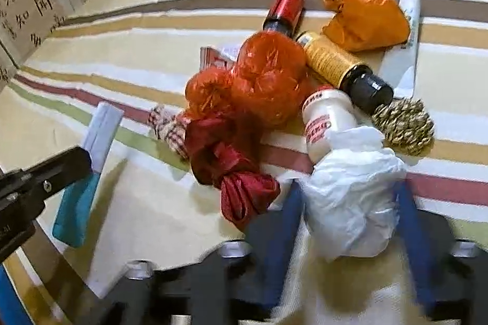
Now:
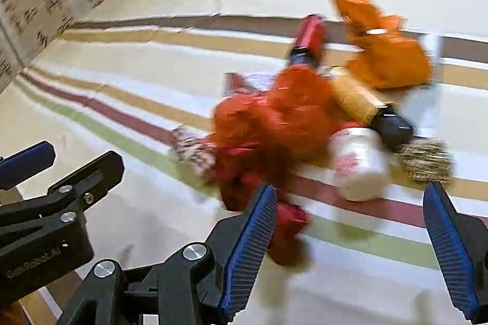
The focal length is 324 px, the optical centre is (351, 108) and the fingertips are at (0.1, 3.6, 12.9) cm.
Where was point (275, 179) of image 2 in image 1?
[247, 149]
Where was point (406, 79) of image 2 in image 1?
[382, 39]
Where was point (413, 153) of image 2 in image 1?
[389, 114]
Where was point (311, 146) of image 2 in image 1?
[283, 114]
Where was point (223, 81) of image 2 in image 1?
[200, 56]
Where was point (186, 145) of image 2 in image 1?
[163, 123]
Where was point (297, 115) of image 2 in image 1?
[266, 81]
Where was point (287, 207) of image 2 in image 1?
[257, 177]
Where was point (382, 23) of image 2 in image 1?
out of view
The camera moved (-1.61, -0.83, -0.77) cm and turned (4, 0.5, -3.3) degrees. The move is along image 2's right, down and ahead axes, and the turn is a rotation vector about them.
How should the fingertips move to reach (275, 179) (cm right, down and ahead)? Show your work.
Same point in image 1: (247, 149)
Lens distortion: small
With the camera's turn undone = (247, 149) rotated by (-4, -0.5, 3.3) degrees = (240, 166)
Parallax in x = 240 − 275 = -35 px
Pixels from centre = 240 − 351 = -111 px
Depth = (focal length × move right − pixels from centre × move ahead) ÷ parallax = (324 × (-1.61) − (-111) × (-0.77)) ÷ (-35) = (-521.64 − 85.47) ÷ (-35) = -607.11 ÷ (-35) = 17.3 cm
Right of the camera = (x − centre x) × depth ÷ focal length = (275 − 351) × 17.3 ÷ 324 = -4.1 cm
Down from the camera = (y − centre y) × depth ÷ focal length = (179 − 108) × 17.3 ÷ 324 = 3.8 cm
From the fingertips = (right, down, depth) − fingertips = (-4.1, 3.8, 17.3) − (0.1, 3.6, 12.9) = (-4.2, 0.2, 4.4) cm
Between the fingers? no
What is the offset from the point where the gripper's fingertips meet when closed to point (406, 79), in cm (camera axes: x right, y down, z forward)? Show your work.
Same point in image 1: (382, 39)
Lens distortion: small
With the camera's turn undone = (382, 39) rotated by (-4, -0.5, 3.3) degrees = (382, 64)
Parallax in x = 382 − 406 = -24 px
Pixels from centre = 382 − 351 = 31 px
Depth = (focal length × move right − pixels from centre × move ahead) ÷ parallax = (324 × (-1.61) − 31 × (-0.77)) ÷ (-24) = (-521.64 − (-23.87)) ÷ (-24) = -497.77 ÷ (-24) = 20.7 cm
Right of the camera = (x − centre x) × depth ÷ focal length = (406 − 351) × 20.7 ÷ 324 = 3.5 cm
Down from the camera = (y − centre y) × depth ÷ focal length = (79 − 108) × 20.7 ÷ 324 = -1.9 cm
From the fingertips = (right, down, depth) − fingertips = (3.5, -1.9, 20.7) − (0.1, 3.6, 12.9) = (3.4, -5.5, 7.8) cm
Between the fingers? no
